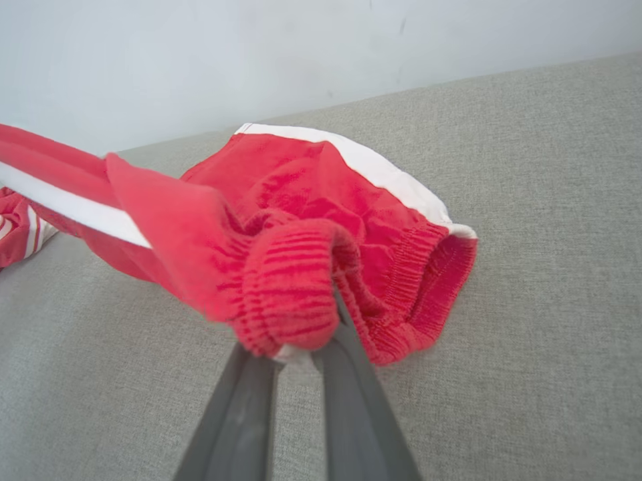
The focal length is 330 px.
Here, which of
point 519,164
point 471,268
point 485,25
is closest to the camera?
point 471,268

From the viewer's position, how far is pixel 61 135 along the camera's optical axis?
2.387 ft

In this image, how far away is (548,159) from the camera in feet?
0.674

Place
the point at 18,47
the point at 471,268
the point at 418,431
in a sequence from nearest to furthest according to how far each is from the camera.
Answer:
the point at 418,431
the point at 471,268
the point at 18,47

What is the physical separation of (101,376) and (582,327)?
0.294 meters

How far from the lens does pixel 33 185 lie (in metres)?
0.153

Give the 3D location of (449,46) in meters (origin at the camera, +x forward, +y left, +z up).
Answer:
(0.399, -0.156, 0.236)

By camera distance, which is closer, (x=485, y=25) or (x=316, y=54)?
(x=485, y=25)

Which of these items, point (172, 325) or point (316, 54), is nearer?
point (172, 325)

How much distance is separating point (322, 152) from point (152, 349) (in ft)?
0.625

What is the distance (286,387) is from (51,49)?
712 mm

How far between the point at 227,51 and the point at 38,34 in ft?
1.155

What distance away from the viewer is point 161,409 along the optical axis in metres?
0.199

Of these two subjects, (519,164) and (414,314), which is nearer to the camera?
(414,314)

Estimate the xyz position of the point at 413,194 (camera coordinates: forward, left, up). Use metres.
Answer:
(0.207, -0.057, 0.029)

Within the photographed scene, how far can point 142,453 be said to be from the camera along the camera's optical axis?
0.623 feet

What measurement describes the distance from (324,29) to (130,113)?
1.419ft

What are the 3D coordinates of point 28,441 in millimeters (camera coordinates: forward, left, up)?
(229, 219, -151)

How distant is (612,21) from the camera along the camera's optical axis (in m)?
0.336

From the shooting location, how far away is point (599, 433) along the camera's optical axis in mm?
129

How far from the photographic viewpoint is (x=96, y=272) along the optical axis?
29.7cm

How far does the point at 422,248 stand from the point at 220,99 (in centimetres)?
50.2

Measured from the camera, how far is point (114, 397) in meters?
0.216
